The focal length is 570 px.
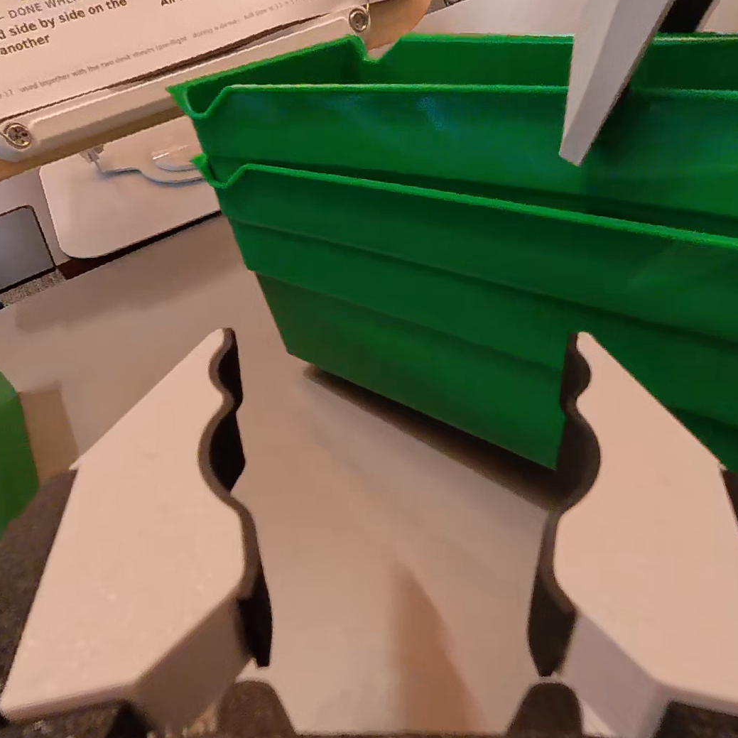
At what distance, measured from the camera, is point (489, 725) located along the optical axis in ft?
0.63

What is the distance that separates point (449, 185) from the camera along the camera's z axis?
0.18 m

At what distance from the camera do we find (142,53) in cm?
30.9

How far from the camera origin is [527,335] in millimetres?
179

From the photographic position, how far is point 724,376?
14.1 cm

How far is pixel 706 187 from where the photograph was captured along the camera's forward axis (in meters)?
0.12

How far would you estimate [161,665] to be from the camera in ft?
0.21

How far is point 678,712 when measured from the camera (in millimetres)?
57

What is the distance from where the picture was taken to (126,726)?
0.06m
